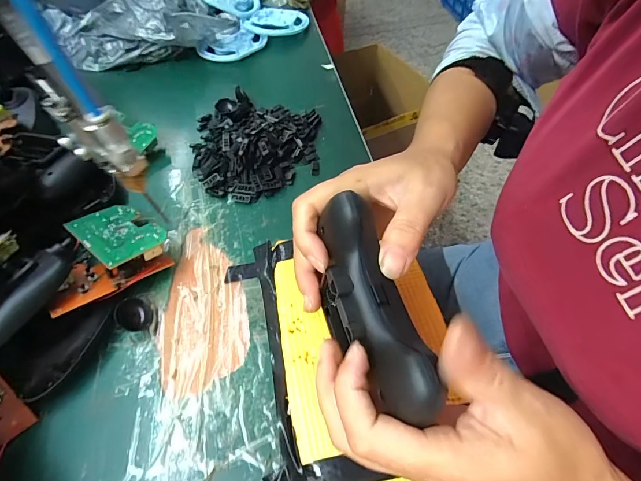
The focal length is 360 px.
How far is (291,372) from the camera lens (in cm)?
25.4

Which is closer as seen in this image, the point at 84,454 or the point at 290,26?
the point at 84,454

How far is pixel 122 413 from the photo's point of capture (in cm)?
25.5

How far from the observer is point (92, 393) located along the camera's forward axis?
0.264 metres

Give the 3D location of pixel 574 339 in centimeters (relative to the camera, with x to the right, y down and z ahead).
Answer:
(14.0, 5.5, 19.8)

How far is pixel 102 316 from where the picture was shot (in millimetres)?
286

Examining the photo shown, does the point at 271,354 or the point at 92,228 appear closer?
the point at 271,354

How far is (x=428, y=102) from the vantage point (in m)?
0.307

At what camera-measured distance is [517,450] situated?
0.140 meters

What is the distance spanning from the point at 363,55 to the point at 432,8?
153.0cm

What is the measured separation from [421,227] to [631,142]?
0.110 meters

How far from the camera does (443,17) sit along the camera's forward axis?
2.161 metres

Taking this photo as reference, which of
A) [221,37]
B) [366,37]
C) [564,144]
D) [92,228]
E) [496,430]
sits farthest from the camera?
[366,37]

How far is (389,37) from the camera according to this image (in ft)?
6.623

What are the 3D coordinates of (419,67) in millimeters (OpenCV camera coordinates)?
(520, -908, 1877)

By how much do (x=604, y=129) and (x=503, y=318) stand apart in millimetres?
206

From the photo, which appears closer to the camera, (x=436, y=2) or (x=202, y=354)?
(x=202, y=354)

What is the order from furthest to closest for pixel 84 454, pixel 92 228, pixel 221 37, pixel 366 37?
pixel 366 37 → pixel 221 37 → pixel 92 228 → pixel 84 454

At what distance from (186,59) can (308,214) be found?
456mm

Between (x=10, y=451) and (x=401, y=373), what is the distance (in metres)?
0.274

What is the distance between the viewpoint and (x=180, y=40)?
496 millimetres

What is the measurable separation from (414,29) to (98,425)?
237.8 cm

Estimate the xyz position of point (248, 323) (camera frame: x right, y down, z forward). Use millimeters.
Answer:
(-59, 67, 289)
